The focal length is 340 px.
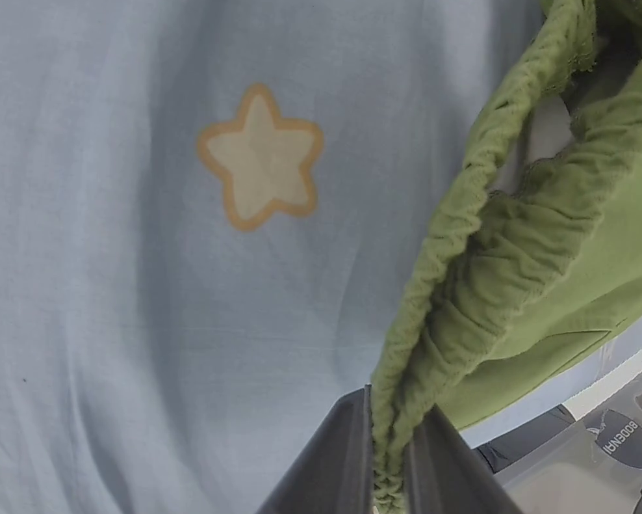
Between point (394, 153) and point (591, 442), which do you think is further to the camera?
point (591, 442)

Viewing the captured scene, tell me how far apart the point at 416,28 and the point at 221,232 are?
0.310 feet

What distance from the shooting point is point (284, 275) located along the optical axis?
0.335ft

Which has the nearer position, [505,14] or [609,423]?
[505,14]

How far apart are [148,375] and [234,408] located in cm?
2.8

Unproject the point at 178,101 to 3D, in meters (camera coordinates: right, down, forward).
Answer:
(-0.038, -0.038, 0.079)

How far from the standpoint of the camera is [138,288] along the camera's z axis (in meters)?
0.085

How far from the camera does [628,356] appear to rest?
0.883ft

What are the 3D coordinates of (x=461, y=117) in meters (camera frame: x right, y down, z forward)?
(0.053, -0.054, 0.115)

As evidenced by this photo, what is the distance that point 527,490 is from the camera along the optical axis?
16.8 cm

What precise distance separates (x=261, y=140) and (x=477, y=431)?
0.591 ft

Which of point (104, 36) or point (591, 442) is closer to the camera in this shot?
point (104, 36)

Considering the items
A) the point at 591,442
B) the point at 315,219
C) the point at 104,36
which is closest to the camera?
the point at 104,36

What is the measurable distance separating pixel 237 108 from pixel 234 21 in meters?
0.024

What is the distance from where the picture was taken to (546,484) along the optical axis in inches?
6.79

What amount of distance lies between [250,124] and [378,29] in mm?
54

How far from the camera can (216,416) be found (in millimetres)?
101

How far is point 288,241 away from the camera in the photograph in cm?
10.0

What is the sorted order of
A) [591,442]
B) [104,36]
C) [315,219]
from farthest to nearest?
[591,442] > [315,219] > [104,36]

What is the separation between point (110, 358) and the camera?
85mm

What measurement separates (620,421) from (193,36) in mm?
398

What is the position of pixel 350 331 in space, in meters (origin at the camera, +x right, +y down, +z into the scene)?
(0.010, 0.025, 0.115)

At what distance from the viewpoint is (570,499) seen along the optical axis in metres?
0.163
